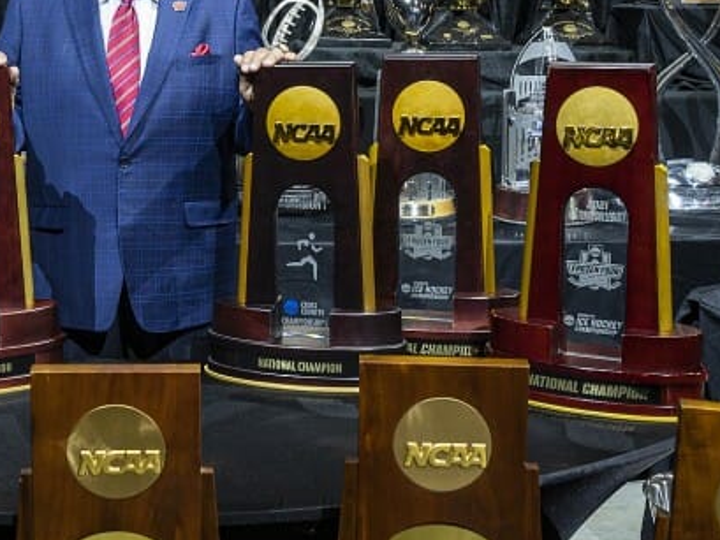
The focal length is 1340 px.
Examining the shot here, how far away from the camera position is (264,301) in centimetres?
165

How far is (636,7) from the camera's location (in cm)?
397

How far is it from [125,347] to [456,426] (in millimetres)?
942

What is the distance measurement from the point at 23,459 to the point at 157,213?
24.6 inches

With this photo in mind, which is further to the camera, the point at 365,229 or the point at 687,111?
the point at 687,111

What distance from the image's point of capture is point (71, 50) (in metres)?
1.94

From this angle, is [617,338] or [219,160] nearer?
[617,338]

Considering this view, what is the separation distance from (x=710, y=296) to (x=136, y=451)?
1465mm

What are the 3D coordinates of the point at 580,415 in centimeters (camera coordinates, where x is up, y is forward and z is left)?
(-17, 159, -25)

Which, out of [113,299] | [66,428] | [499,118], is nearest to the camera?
[66,428]

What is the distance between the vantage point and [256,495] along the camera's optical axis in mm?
1321

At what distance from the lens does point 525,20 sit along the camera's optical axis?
167 inches

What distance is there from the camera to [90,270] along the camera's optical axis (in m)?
1.91

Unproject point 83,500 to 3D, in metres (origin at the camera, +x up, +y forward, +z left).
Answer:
(-0.19, 1.12, 0.23)

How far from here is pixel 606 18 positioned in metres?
4.26

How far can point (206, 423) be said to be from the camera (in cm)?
151

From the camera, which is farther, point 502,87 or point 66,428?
point 502,87

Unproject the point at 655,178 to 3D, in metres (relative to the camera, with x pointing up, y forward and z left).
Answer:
(0.11, 1.60, -0.34)

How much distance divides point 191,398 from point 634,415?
65 centimetres

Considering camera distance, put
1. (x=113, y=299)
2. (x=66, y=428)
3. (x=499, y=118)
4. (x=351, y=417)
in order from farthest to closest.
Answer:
1. (x=499, y=118)
2. (x=113, y=299)
3. (x=351, y=417)
4. (x=66, y=428)

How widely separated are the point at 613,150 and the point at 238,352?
1.65 ft

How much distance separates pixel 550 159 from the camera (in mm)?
1631

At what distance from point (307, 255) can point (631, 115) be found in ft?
1.42
